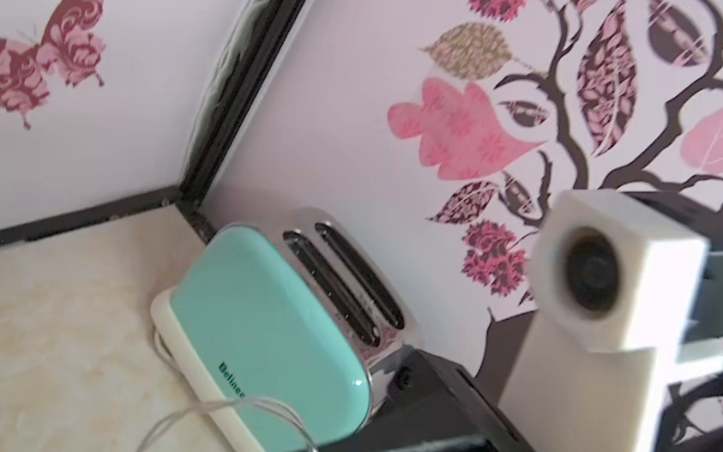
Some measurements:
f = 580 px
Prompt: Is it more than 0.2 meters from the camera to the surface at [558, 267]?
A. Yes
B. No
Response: B. No

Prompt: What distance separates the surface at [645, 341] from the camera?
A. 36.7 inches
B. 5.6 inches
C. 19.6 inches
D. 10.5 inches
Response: B. 5.6 inches

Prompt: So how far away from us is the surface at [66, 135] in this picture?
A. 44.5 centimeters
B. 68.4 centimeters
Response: B. 68.4 centimeters

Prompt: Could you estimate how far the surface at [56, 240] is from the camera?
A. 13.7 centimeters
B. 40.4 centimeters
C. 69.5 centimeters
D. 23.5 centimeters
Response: C. 69.5 centimeters

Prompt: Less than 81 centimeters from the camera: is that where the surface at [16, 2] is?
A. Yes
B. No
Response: A. Yes

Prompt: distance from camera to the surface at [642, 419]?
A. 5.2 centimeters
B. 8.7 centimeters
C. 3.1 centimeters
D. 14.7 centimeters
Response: D. 14.7 centimeters

